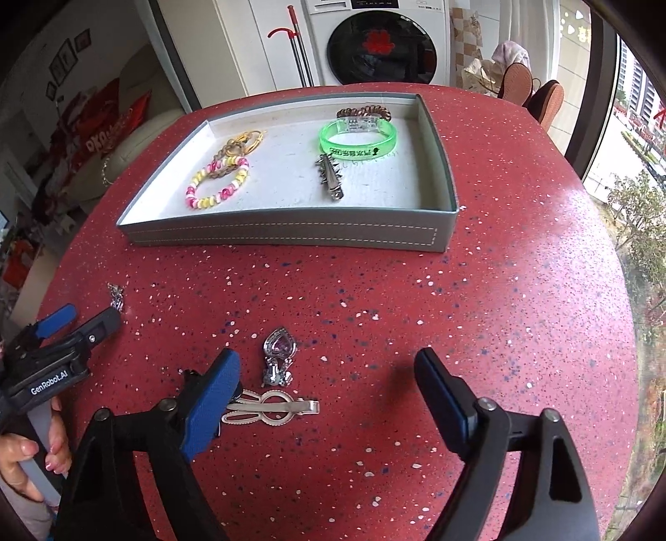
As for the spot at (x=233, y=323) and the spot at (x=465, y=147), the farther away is the spot at (x=465, y=147).
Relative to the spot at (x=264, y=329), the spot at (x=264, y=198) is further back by 5.4 centimeters.
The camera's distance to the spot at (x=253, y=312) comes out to 15.4 centimeters.
